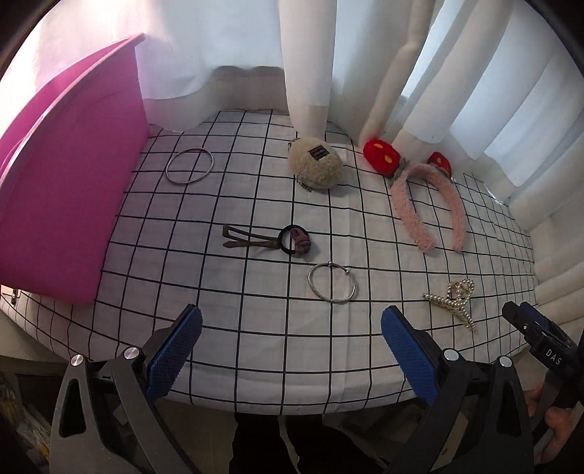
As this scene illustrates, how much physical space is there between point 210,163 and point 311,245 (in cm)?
18.3

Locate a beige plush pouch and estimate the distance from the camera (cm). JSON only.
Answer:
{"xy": [316, 164], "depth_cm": 26.0}

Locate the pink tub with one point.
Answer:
[66,175]

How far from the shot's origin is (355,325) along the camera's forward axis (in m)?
0.228

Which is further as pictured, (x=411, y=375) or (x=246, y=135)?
(x=246, y=135)

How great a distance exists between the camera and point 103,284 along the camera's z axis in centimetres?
19.9

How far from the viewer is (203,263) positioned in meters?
0.232

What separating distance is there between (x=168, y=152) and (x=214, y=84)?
14.1 cm

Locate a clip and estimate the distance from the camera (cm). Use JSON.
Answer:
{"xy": [270, 241], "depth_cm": 25.2}

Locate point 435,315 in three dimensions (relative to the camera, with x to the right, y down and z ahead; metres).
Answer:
(0.191, 0.095, 0.245)

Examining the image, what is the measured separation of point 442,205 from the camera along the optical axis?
1.072ft

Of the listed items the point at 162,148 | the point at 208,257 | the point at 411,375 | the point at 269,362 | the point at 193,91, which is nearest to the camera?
the point at 411,375

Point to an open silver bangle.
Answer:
[331, 283]

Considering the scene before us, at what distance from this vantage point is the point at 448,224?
1.018ft

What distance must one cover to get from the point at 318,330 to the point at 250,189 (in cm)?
18.8

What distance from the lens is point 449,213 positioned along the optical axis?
32.3cm

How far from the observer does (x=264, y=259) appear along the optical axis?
0.244 meters

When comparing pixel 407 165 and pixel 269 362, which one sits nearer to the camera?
pixel 269 362

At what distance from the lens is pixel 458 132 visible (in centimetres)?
30.0

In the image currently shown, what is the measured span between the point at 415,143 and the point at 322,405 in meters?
0.382

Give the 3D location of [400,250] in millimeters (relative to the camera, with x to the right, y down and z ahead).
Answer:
(143, 9, 274)
